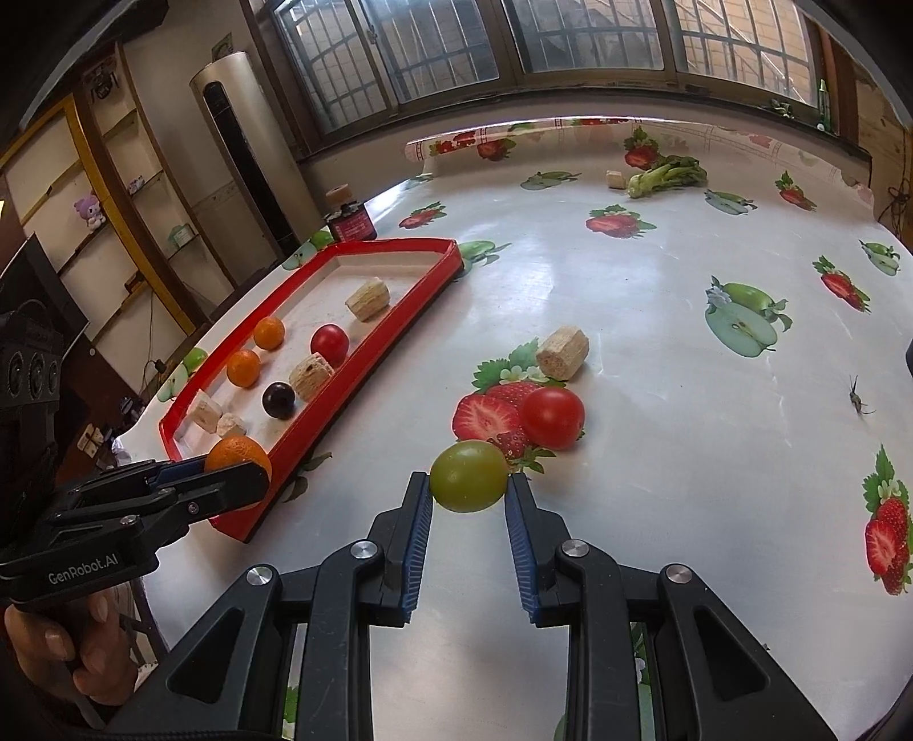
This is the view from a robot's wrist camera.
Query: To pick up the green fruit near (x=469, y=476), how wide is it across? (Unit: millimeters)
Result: 27 millimeters
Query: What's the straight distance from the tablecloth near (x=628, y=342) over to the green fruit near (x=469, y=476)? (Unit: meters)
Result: 0.153 meters
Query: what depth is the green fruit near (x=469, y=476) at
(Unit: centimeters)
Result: 11.4 centimeters
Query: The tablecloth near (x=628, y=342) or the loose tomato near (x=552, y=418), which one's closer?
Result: the loose tomato
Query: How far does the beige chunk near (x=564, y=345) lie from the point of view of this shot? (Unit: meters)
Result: 0.191 meters
